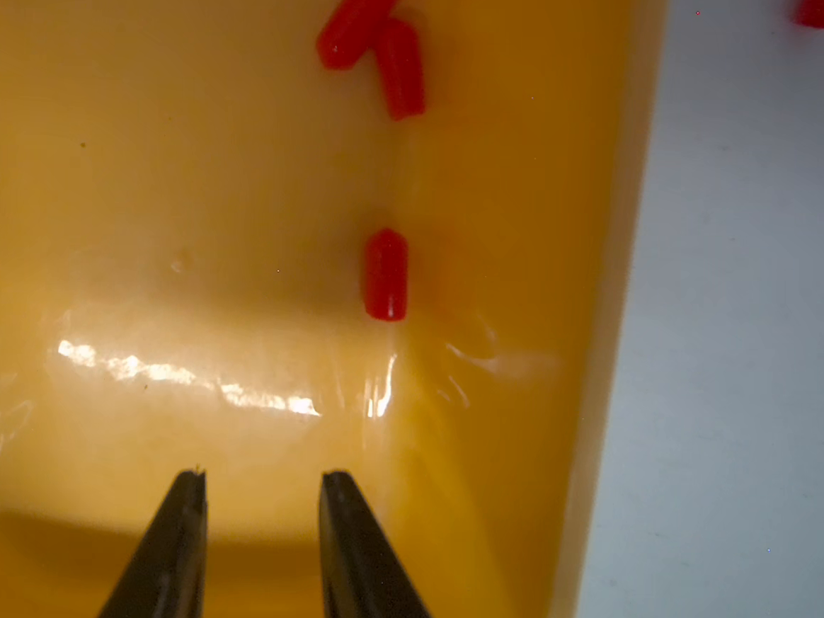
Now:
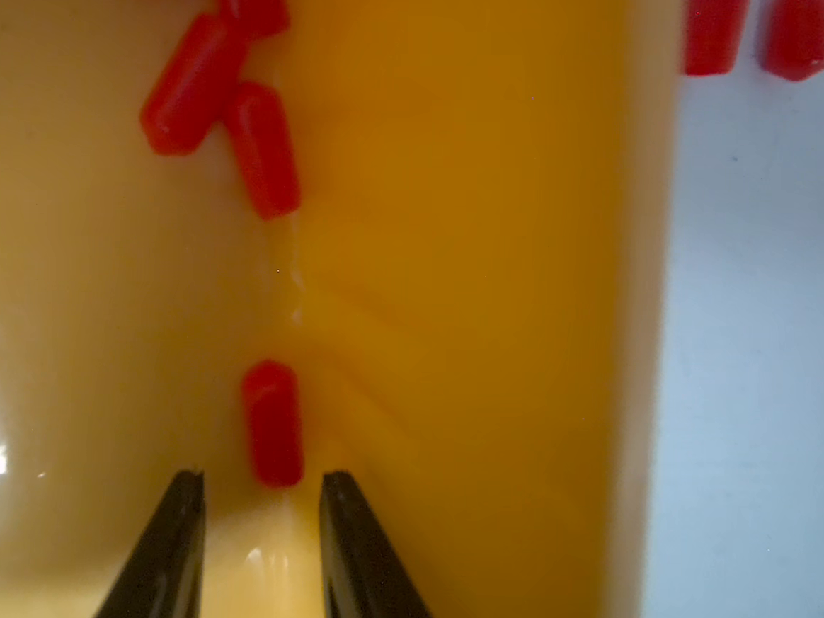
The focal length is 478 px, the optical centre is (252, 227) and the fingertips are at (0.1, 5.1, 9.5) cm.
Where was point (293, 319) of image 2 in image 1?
[408, 199]
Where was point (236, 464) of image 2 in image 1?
[357, 298]
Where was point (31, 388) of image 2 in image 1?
[228, 223]
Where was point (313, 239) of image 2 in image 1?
[432, 138]
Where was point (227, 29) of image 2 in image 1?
out of view
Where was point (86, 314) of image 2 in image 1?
[267, 178]
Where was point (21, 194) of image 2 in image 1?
[236, 91]
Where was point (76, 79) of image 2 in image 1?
[278, 15]
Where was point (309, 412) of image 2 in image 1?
[413, 268]
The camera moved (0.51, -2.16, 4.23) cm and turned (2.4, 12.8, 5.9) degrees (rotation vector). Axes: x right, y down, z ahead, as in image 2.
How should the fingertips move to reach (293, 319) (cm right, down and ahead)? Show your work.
Same point in image 1: (408, 199)
Lens distortion: small, but non-square pixels can throw off triangulation
Depth: about 10.1 cm
Right of the camera = (x - centre x) * depth / focal length = (293 - 252) * 10.1 / 478 = 0.9 cm
Down from the camera = (y - centre y) * depth / focal length = (319 - 227) * 10.1 / 478 = 1.9 cm
Offset = (right, down, depth) - fingertips = (0.9, 1.9, 10.1) - (0.1, 5.1, 9.5) = (0.8, -3.2, 0.6) cm
Between the fingers? no
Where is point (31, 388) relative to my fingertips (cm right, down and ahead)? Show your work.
Same point in image 1: (228, 223)
Lens distortion: small
Without the rotation = (228, 223) rotated by (-2.4, -12.8, -5.9) degrees = (119, 252)
Shift in y = 252 - 388 = -136 px
Pixels from centre = 252 - 227 = 25 px
Depth = (focal length * move down - pixels from centre * move ahead) / shift = (478 * (-2.16) - 25 * 4.23) / (-136) = (-1032.48 - 105.75) / (-136) = -1138.23 / (-136) = 8.4 cm
Right of the camera: about -3.9 cm
Down from the camera: about 2.6 cm
Offset = (right, down, depth) - fingertips = (-3.9, 2.6, 8.4) - (0.1, 5.1, 9.5) = (-4.0, -2.5, -1.1) cm
Between the fingers? no
